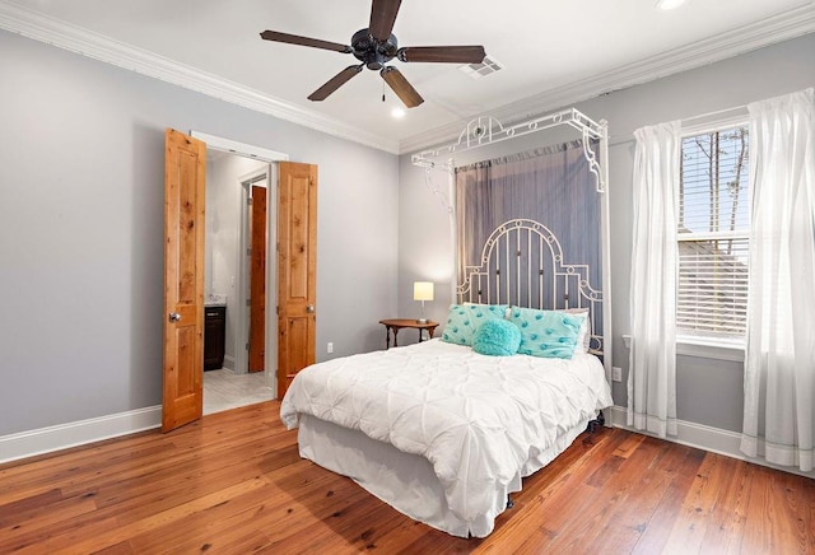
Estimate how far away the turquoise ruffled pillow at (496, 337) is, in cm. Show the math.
Endpoints: (472, 338), (521, 338)
Real size ≈ 39.1 cm
Size in the image = 521 - 472 = 49 px
Focal length ≈ 410 px
Distance = focal length * real size / size in the image = 410 * 39.1 / 49 = 327.2 cm
